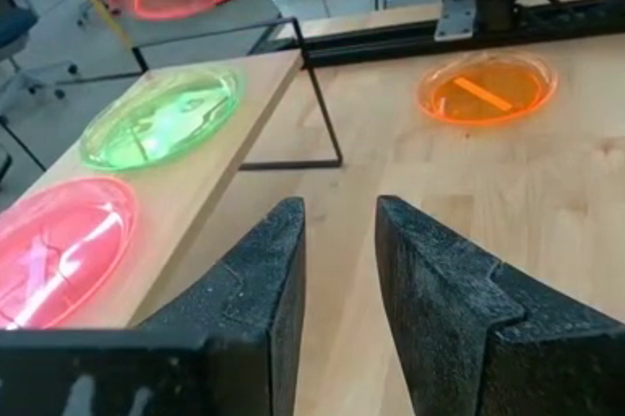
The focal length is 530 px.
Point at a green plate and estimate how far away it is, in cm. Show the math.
Location: (177, 106)
Endpoints: (83, 160), (241, 75)
Apparent size = √((241 − 83)² + (160 − 75)²) = 179 px
Actual size ≈ 16.0 cm
Distance = focal length × actual size / apparent size = 530 × 16.0 / 179 = 47.4 cm
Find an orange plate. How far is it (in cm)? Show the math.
Location: (491, 88)
Endpoints: (418, 89), (554, 89)
Apparent size = 554 − 418 = 136 px
Actual size ≈ 15.5 cm
Distance = focal length × actual size / apparent size = 530 × 15.5 / 136 = 60.4 cm
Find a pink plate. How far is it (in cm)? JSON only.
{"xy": [36, 264], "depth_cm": 35.5}
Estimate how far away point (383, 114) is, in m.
0.648
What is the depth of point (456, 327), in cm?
6.5
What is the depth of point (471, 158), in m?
0.534
